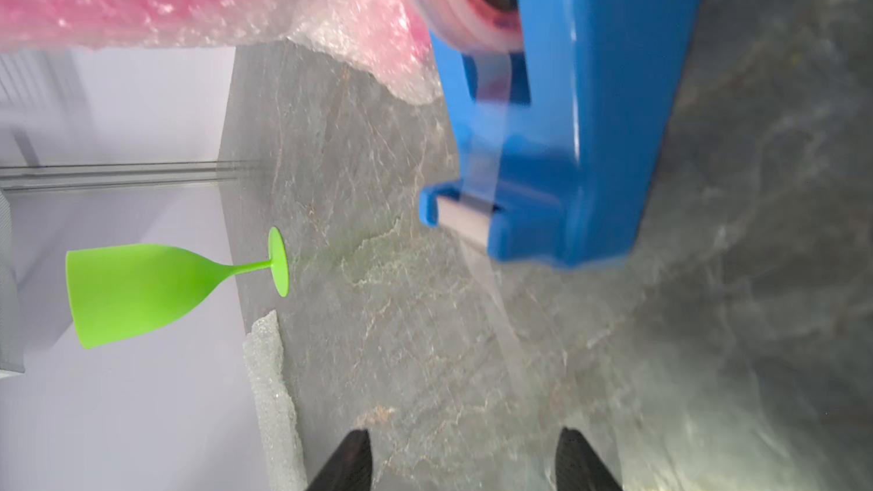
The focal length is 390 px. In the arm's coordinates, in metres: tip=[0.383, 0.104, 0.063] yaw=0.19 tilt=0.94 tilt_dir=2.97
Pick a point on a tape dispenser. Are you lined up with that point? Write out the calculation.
Tape dispenser: pixel (580, 103)
Where the gripper would land, going straight down: (594, 381)
Gap right in the image ≈ 0.014 m (measured parallel to the ground, though from here the point appears left of the landing spot)
Gap up in the image ≈ 0.078 m
Image right, in the arm's axes = (cos(yaw), sin(yaw)) = (cos(0.19), sin(0.19)) = (0.982, 0.189)
Image up, in the arm's axes = (-sin(yaw), cos(yaw)) = (-0.189, 0.982)
Move = gap right × image right + gap up × image up = 0.014 × (0.982, 0.189) + 0.078 × (-0.189, 0.982) = (-0.001, 0.079) m
Target = tip + move = (0.383, 0.104) + (-0.001, 0.079) = (0.382, 0.183) m
Length of the move = √((-0.001)² + 0.079²) = 0.079 m
Lined up (within 0.02 m)? 0.079 ≥ 0.02, so no
